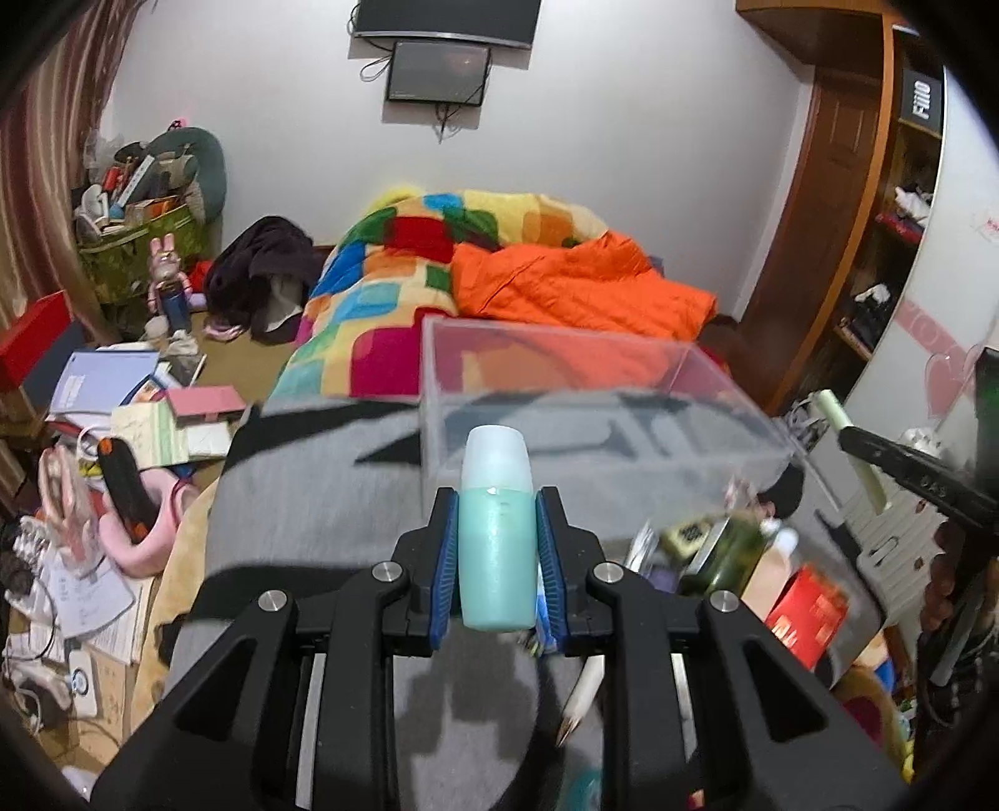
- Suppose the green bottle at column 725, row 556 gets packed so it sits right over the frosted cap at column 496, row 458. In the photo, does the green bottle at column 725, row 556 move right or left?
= left
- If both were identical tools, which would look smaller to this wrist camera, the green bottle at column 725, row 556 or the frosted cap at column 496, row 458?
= the green bottle
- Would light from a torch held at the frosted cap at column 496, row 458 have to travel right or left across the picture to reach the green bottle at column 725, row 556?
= right
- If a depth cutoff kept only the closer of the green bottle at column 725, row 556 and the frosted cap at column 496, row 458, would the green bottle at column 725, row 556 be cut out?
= yes
